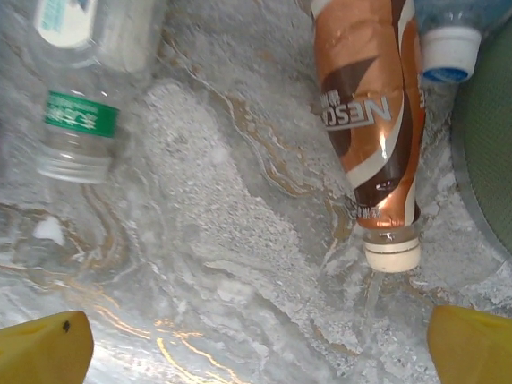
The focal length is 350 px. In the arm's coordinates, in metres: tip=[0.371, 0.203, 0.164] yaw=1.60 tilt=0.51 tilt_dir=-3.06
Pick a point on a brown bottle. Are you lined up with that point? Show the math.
Brown bottle: at (371, 131)
Going straight down, the gripper lands at: (265, 259)
Error right in the image ~ 0.058 m
Error up in the image ~ 0.072 m
Image right, in the arm's axes = (cos(yaw), sin(yaw)) = (cos(1.60), sin(1.60)) = (-0.029, 1.000)
Image up, in the arm's axes = (-sin(yaw), cos(yaw)) = (-1.000, -0.029)
Move = error right * image right + error up * image up = 0.058 * (-0.029, 1.000) + 0.072 * (-1.000, -0.029) = (-0.074, 0.056) m
Goal = tip + move = (0.371, 0.203) + (-0.074, 0.056) = (0.297, 0.259) m
Length of the move = sqrt((-0.074)**2 + 0.056**2) = 0.093 m
Lined up (within 0.02 m)? 0.093 >= 0.02, so no
